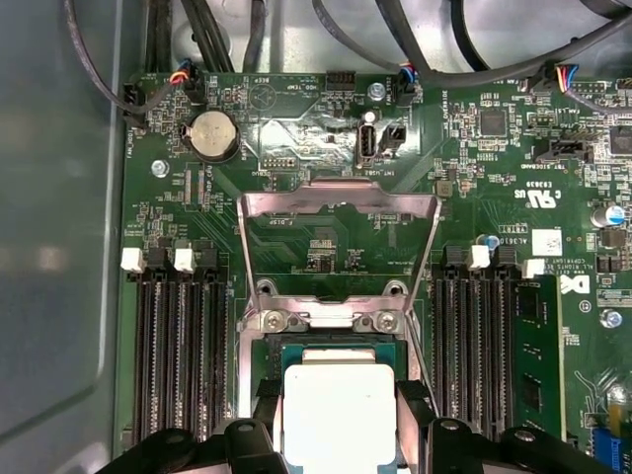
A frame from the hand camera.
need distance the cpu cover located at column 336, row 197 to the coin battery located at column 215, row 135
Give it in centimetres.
Roughly 5.8 cm.
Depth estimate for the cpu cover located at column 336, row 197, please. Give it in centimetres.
It's 17.1 cm away.
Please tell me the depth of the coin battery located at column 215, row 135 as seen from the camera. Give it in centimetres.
Estimated at 16.5 cm.
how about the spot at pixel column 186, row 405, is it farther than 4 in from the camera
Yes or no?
Yes
